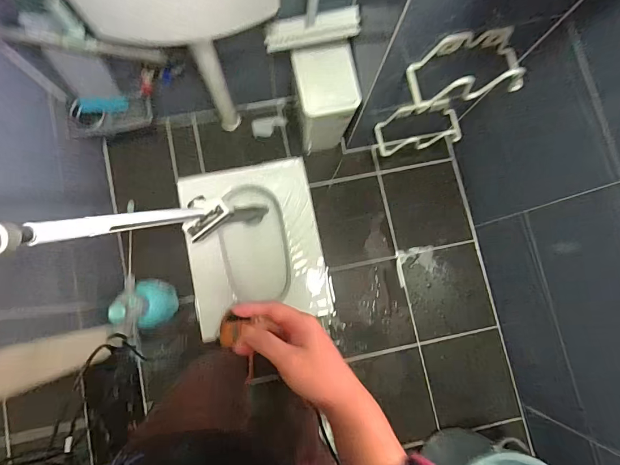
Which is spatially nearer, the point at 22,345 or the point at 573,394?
the point at 22,345

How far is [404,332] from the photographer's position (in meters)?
1.236

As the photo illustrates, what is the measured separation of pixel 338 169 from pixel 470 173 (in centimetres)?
50.7

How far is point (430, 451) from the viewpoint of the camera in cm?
115.9

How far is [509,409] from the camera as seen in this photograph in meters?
1.190

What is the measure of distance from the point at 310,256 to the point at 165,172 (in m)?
0.572

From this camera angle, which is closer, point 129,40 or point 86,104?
point 129,40

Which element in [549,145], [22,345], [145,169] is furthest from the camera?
[145,169]

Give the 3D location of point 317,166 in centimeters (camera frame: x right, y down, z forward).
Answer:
(2.9, -26.8, 150.4)

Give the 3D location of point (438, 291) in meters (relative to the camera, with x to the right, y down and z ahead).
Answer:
(0.430, 0.199, 1.244)

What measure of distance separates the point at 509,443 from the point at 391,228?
68.6cm

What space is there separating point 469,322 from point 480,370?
6.01 inches

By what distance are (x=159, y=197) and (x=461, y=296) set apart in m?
1.062

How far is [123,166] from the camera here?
123.7 cm

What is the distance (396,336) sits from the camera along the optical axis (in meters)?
1.234

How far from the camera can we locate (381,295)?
1.248 m

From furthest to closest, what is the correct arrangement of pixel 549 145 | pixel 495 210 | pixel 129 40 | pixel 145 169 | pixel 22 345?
pixel 145 169 → pixel 495 210 → pixel 549 145 → pixel 129 40 → pixel 22 345

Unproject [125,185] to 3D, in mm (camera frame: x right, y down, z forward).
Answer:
(-614, -156, 1236)

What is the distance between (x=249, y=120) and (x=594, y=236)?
113.2cm

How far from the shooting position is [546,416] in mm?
1094

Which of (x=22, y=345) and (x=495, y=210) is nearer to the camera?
(x=22, y=345)

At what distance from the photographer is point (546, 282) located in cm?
97.3

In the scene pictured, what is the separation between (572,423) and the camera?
38.72 inches
